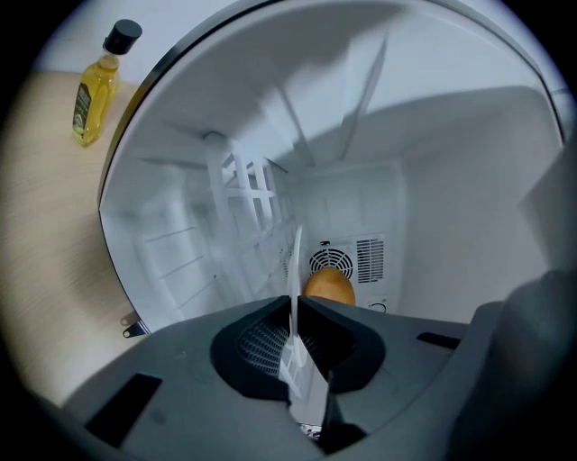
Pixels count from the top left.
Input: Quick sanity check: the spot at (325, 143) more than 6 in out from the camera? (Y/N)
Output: N
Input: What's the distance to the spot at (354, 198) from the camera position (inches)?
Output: about 7.7 in
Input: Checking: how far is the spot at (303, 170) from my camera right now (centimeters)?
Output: about 19.2 cm
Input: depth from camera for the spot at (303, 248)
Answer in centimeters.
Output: about 22.6 cm
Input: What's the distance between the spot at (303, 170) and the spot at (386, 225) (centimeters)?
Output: about 15.7 cm
